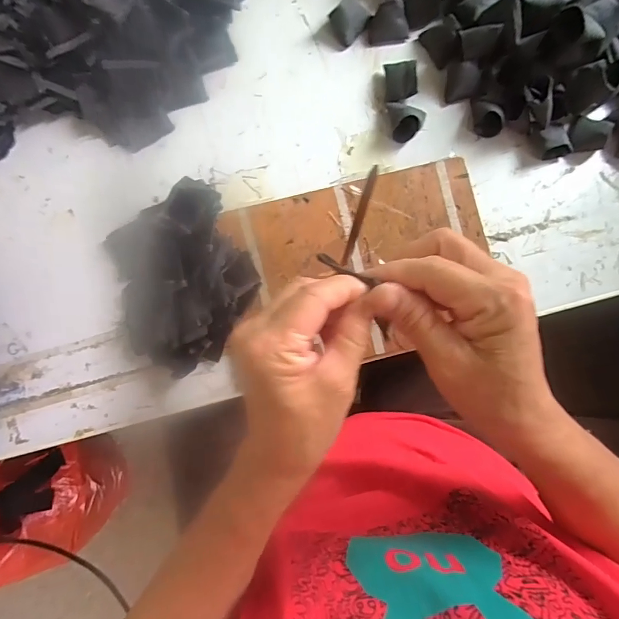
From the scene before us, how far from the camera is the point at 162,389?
403 mm

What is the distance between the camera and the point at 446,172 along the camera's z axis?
407mm

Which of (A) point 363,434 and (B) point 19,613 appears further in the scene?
(B) point 19,613

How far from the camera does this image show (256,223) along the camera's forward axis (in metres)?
0.400

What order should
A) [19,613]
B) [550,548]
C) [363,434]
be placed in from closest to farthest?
[550,548], [363,434], [19,613]

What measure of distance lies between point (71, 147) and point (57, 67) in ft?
0.240

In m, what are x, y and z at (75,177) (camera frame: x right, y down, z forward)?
(-0.246, -0.139, 0.417)

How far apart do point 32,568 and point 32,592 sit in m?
0.285

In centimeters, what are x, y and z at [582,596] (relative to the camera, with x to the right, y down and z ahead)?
(13.5, 14.3, 19.7)

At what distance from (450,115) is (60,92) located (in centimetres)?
40.3

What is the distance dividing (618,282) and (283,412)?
16.25 inches

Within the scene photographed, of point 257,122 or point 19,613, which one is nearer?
point 257,122

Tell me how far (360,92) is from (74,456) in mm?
1035

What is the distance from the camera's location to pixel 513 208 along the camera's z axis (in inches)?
16.52

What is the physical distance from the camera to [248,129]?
423 millimetres

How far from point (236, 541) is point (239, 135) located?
1.229 ft

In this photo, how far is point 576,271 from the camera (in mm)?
413

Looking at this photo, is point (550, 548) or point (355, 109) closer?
point (550, 548)

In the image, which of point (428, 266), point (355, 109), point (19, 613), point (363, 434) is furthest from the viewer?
point (19, 613)

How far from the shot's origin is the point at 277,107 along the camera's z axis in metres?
0.427

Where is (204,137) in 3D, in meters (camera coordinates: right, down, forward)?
(-0.112, -0.183, 0.422)

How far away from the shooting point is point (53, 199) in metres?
0.416

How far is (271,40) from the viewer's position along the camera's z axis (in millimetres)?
433
